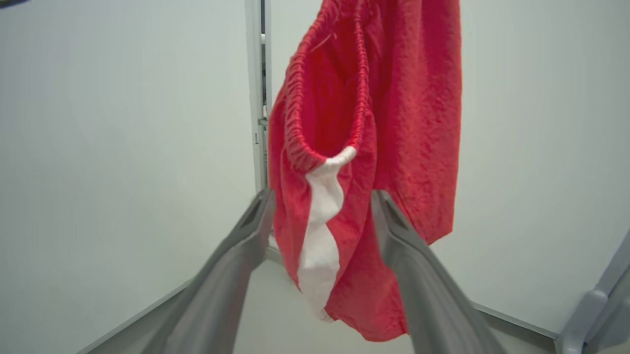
depth of the spot at pixel x=568, y=256 = 52.0 cm
the spot at pixel x=51, y=276 z distance from camera = 42.4 cm
the spot at pixel x=560, y=304 distance from viewpoint = 54.9 cm
